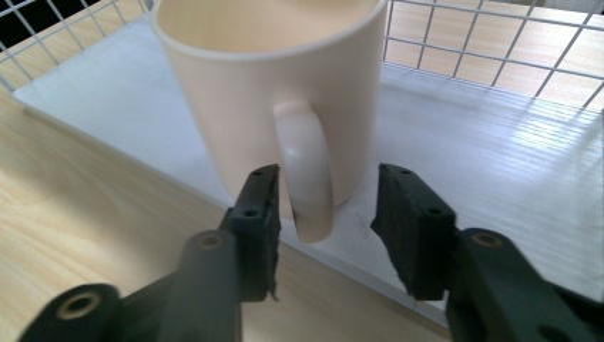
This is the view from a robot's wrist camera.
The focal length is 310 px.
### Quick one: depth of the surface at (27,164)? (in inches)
The depth is 8.6 in.

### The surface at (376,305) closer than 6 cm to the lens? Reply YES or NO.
NO.

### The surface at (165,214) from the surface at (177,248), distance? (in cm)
They're about 2.5 cm apart.

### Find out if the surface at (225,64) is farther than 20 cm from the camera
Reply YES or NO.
NO.

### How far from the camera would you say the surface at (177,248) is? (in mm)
167 mm.

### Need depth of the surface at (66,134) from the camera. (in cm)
Maybe 23.6 cm.

